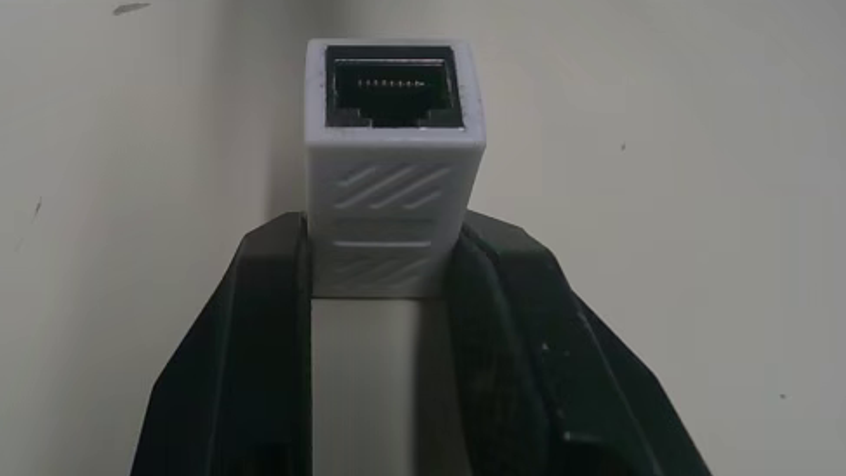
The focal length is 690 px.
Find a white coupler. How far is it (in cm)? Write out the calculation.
Position in the image: (389, 158)
Edge pixels: (308, 169), (476, 169)
Span in the image = 476 - 308 = 168 px
Real span ≈ 1.9 cm
Distance from the camera = focal length * real span / span in the image = 690 * 1.9 / 168 = 7.8 cm
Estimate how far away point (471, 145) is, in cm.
7.5
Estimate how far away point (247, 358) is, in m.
0.066
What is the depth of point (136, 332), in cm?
10.2
